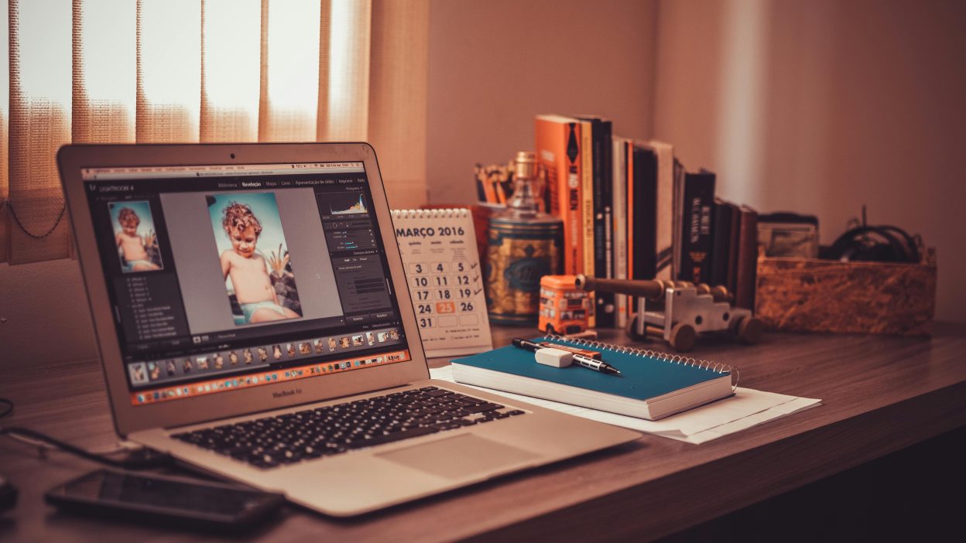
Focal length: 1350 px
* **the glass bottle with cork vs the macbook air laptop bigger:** the macbook air laptop
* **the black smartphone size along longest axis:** 131 millimeters
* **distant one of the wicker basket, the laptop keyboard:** the wicker basket
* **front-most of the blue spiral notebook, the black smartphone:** the black smartphone
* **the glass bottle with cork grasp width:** 72 millimeters
